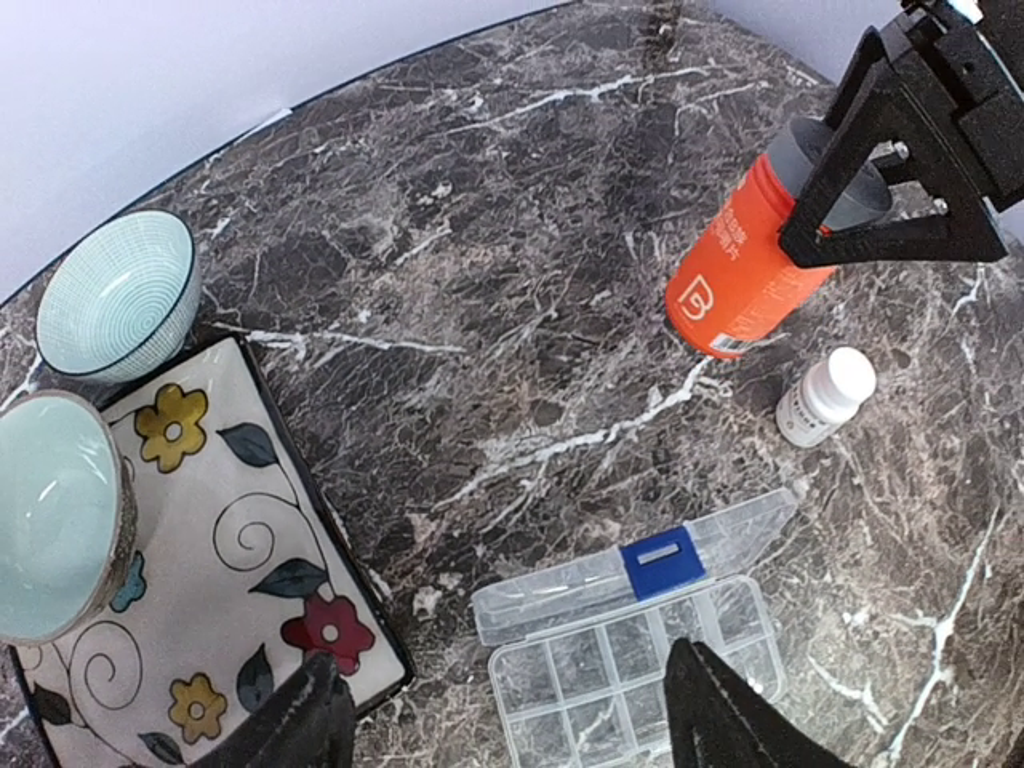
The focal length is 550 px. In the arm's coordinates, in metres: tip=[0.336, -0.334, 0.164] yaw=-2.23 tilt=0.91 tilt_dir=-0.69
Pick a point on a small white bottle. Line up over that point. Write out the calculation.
Small white bottle: pixel (834, 391)
Going straight down, the gripper lands at: (498, 665)
Offset right in the picture ~ 0.160 m
Offset up in the picture ~ 0.107 m
Picture right, in the arm's axes = (cos(yaw), sin(yaw)) = (cos(-2.23), sin(-2.23)) = (-0.612, -0.790)
Picture up, in the arm's axes = (-sin(yaw), cos(yaw)) = (0.790, -0.612)
Move = offset right * picture right + offset up * picture up = 0.160 * (-0.612, -0.790) + 0.107 * (0.790, -0.612) = (-0.013, -0.192) m
Goal = tip + move = (0.336, -0.334) + (-0.013, -0.192) = (0.323, -0.526) m
Length of the move = sqrt((-0.013)**2 + (-0.192)**2) = 0.192 m
Lined up already (within 0.02 m)? 0.192 >= 0.02, so no
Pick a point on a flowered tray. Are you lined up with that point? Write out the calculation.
Flowered tray: pixel (244, 583)
Going straight down, the gripper lands at: (498, 665)
Offset right in the picture ~ -0.119 m
Offset up in the picture ~ 0.032 m
Picture right, in the arm's axes = (cos(yaw), sin(yaw)) = (cos(-2.23), sin(-2.23)) = (-0.612, -0.790)
Picture up, in the arm's axes = (-sin(yaw), cos(yaw)) = (0.790, -0.612)
Move = offset right * picture right + offset up * picture up = -0.119 * (-0.612, -0.790) + 0.032 * (0.790, -0.612) = (0.098, 0.074) m
Goal = tip + move = (0.336, -0.334) + (0.098, 0.074) = (0.434, -0.260) m
Length of the move = sqrt(0.098**2 + 0.074**2) = 0.123 m
Lined up (within 0.02 m)? 0.123 >= 0.02, so no
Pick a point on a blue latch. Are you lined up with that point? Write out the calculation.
Blue latch: pixel (663, 560)
Going straight down, the gripper lands at: (498, 665)
Offset right in the picture ~ 0.054 m
Offset up in the picture ~ 0.033 m
Picture right, in the arm's axes = (cos(yaw), sin(yaw)) = (cos(-2.23), sin(-2.23)) = (-0.612, -0.790)
Picture up, in the arm's axes = (-sin(yaw), cos(yaw)) = (0.790, -0.612)
Move = offset right * picture right + offset up * picture up = 0.054 * (-0.612, -0.790) + 0.033 * (0.790, -0.612) = (-0.007, -0.063) m
Goal = tip + move = (0.336, -0.334) + (-0.007, -0.063) = (0.329, -0.397) m
Length of the move = sqrt((-0.007)**2 + (-0.063)**2) = 0.063 m
Lined up (within 0.02 m)? 0.063 >= 0.02, so no
